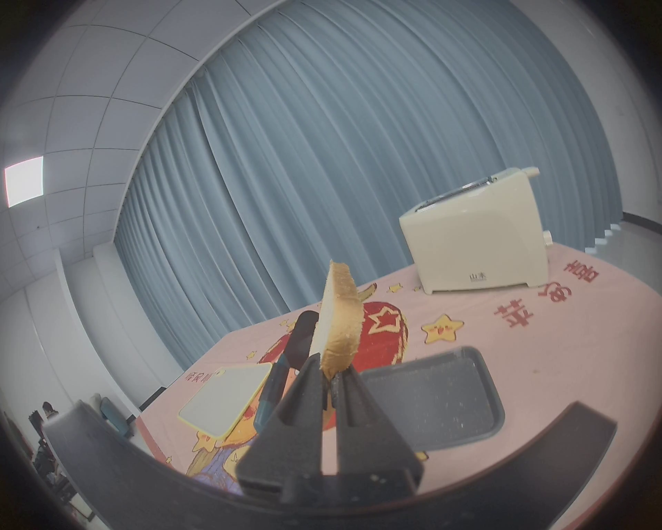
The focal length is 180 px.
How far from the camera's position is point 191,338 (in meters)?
1.85

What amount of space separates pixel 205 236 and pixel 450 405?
65.24 inches

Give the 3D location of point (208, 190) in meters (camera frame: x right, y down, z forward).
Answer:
(-0.932, -0.568, 1.146)

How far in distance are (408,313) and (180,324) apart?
2.69 m

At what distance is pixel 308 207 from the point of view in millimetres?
1018

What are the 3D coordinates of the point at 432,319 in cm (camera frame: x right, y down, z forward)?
(16.4, 8.9, 25.9)

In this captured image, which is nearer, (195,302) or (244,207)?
(244,207)

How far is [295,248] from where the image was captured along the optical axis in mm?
1128

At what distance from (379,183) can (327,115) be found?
50.2cm

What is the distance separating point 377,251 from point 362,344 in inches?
30.32

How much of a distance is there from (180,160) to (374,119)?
1.61m

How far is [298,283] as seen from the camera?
1.20m

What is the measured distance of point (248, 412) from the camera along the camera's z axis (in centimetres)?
23.9

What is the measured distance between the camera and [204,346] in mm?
1799

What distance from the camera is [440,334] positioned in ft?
0.73

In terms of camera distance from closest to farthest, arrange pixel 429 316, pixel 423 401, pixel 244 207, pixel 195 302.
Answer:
pixel 423 401 < pixel 429 316 < pixel 244 207 < pixel 195 302

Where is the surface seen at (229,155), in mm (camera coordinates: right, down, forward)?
(-714, -767, 1034)

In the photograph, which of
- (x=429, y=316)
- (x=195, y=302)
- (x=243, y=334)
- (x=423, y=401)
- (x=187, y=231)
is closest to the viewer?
(x=423, y=401)

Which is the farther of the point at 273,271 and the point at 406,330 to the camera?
the point at 273,271

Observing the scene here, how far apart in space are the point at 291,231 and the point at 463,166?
1083 mm

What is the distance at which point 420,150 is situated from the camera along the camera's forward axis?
2.635 feet

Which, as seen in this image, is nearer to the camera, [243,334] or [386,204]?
[243,334]

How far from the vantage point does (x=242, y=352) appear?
1.639ft
